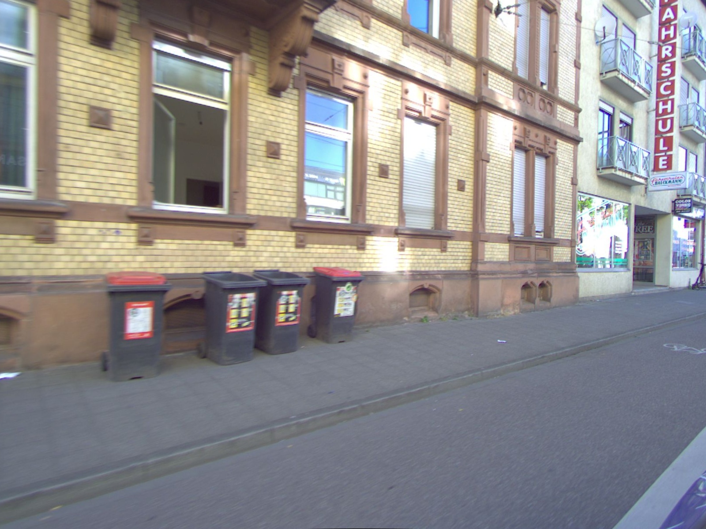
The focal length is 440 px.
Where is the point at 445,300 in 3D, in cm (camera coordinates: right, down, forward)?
(188, 70, 889)

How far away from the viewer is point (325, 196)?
28.9ft

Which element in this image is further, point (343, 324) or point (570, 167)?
point (570, 167)

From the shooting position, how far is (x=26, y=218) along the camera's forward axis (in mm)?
4718

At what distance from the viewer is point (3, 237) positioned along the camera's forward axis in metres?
4.62

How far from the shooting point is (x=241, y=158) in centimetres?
619

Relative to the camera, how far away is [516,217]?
10.7m

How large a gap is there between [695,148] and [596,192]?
10.6 meters

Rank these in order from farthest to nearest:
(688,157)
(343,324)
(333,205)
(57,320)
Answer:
(688,157)
(333,205)
(343,324)
(57,320)

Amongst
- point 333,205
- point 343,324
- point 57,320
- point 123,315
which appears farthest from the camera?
point 333,205

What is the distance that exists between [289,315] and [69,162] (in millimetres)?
3035

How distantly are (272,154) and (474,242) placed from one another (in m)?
5.07

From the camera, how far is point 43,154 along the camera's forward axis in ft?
15.8

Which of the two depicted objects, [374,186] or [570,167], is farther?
[570,167]

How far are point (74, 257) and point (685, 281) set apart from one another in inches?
895

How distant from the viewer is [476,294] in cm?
937

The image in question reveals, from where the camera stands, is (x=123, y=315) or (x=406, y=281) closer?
(x=123, y=315)

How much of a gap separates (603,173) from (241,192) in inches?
480

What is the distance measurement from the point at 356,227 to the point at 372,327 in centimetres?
166

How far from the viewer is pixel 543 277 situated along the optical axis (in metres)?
11.0

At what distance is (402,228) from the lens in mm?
8062

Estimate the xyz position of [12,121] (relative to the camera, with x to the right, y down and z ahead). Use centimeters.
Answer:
(-386, -156, 504)

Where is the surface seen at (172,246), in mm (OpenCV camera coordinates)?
(-2313, -226, 5686)
